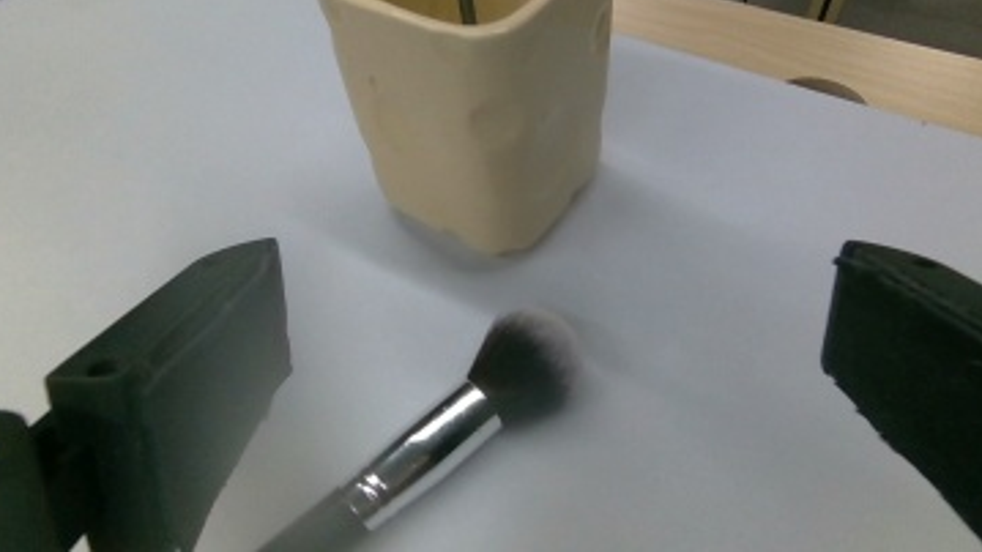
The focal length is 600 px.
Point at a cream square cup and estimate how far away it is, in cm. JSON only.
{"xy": [477, 97], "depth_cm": 17.7}
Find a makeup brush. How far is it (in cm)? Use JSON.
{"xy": [515, 389], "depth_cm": 18.9}
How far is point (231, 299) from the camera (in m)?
0.074
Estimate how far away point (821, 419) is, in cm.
19.4
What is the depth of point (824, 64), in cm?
35.1
